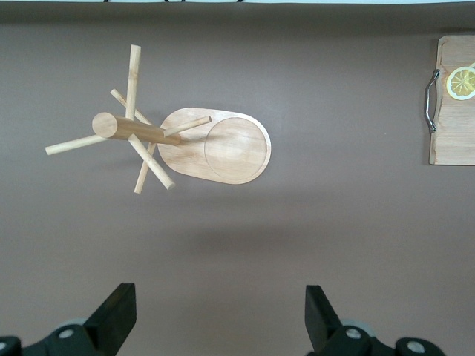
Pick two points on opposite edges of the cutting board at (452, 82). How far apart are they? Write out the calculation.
Actual size ≈ 23.2 cm
Opposite edges: (452, 35), (452, 164)
Size in pixels = 164 − 35 = 129 px
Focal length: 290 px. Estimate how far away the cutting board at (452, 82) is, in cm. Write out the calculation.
Depth = focal length × actual size ÷ size in pixels = 290 × 23.2 ÷ 129 = 52.2 cm
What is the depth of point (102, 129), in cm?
26.9
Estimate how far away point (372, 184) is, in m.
0.557
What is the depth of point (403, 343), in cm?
9.8
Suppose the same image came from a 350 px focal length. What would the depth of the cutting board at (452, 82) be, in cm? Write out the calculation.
Depth = focal length × actual size ÷ size in pixels = 350 × 23.2 ÷ 129 = 62.9 cm
